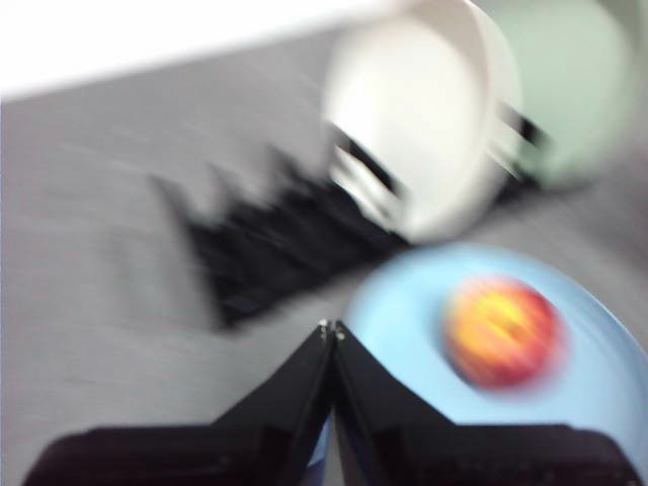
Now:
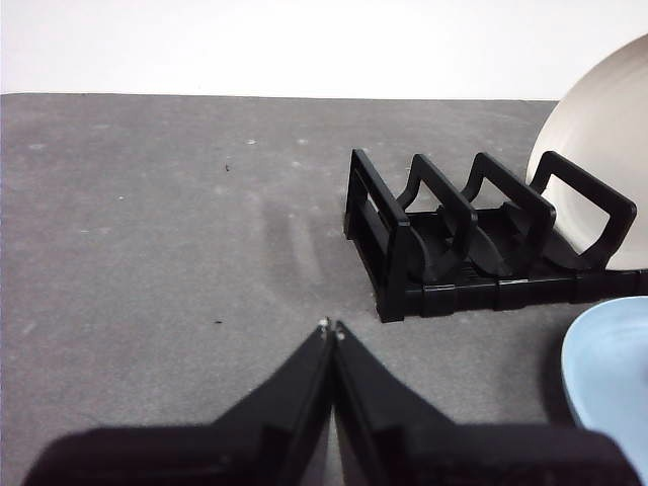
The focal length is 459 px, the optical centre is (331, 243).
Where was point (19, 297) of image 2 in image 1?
out of view
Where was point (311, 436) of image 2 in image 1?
on the gripper
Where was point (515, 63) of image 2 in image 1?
out of view
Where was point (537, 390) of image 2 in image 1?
hidden
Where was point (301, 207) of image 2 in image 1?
[135, 226]
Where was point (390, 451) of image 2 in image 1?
on the gripper
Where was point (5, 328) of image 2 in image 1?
out of view
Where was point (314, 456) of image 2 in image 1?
on the gripper
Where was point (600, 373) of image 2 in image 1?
[386, 334]
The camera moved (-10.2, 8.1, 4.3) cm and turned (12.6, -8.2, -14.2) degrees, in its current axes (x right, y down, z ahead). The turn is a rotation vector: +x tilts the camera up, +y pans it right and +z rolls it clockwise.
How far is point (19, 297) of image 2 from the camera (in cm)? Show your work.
Same point in image 1: out of view, so can't triangulate
Estimated depth ≈ 30.5 cm
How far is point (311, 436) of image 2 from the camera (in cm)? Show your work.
Same point in image 1: it moves with the camera, so can't triangulate
Estimated depth ≈ 9.1 cm
